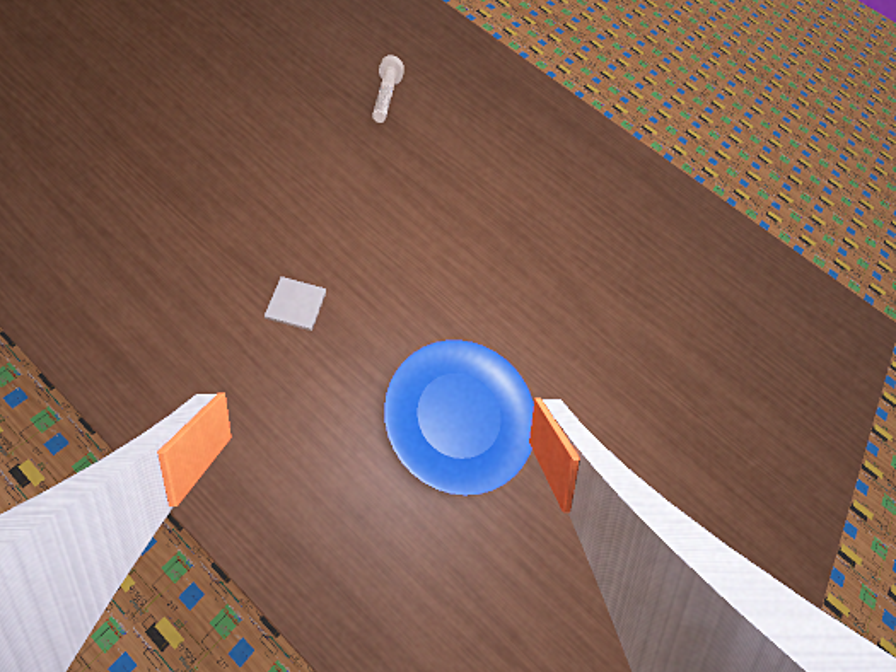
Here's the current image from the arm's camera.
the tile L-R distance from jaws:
left: 5 in
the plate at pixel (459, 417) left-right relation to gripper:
right
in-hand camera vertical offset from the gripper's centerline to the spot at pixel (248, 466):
down: 7 in
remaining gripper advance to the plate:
11 in
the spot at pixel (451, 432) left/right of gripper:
right
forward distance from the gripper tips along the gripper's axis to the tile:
13 in
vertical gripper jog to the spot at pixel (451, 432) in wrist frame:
down: 7 in
